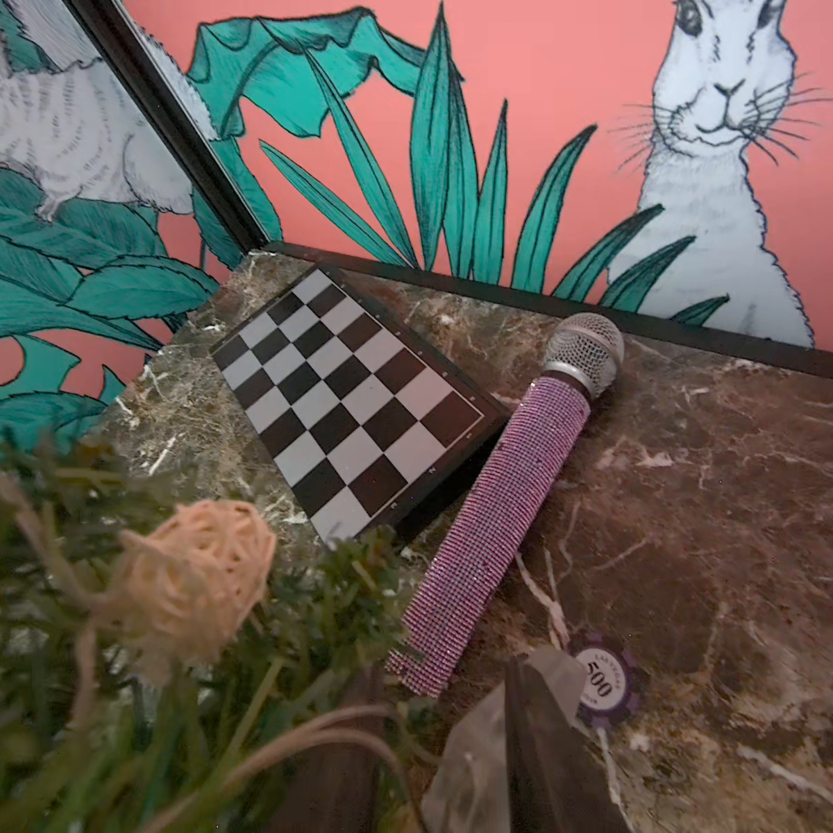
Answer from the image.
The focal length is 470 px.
### Is the poker chip positioned less than 30 cm from the arm's fingertips? True or false?
True

### The gripper tips — how far from the checkerboard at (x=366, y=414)? (Unit: cm)
roughly 25.8 cm

### Is it a move to the right to line the TCP up with the purple microphone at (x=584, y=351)? True or false?
True

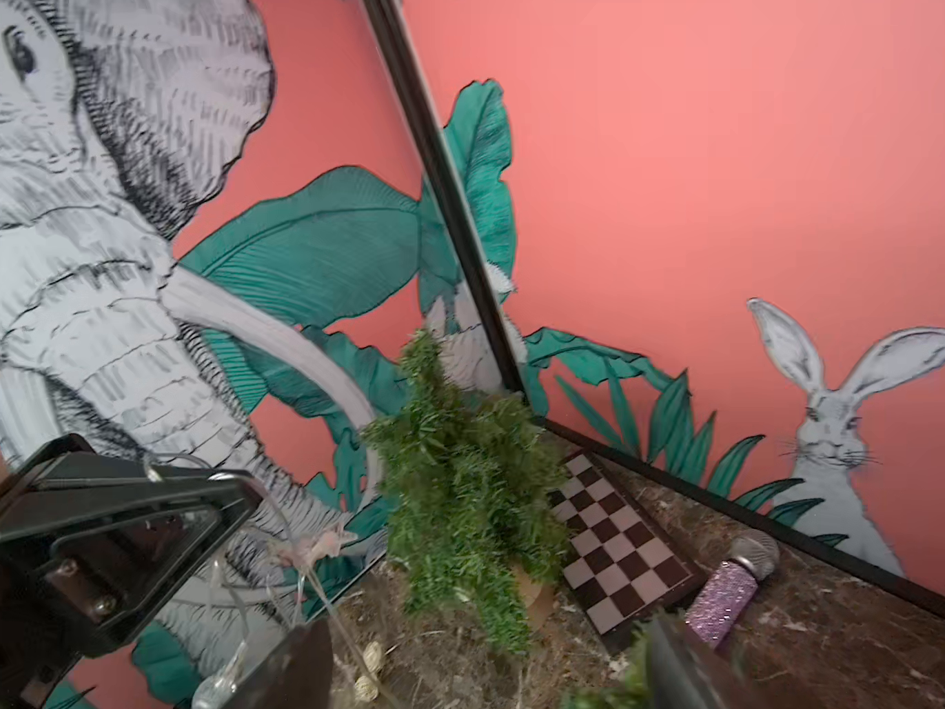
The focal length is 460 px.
### Is the smaller tree at (x=475, y=468) positioned less than 20 cm from the arm's fingertips? True or false?
False

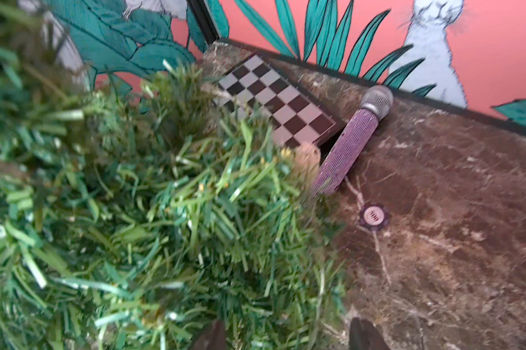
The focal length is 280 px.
### Is the purple microphone positioned less than 60 cm from the arm's fingertips? True or false?
True

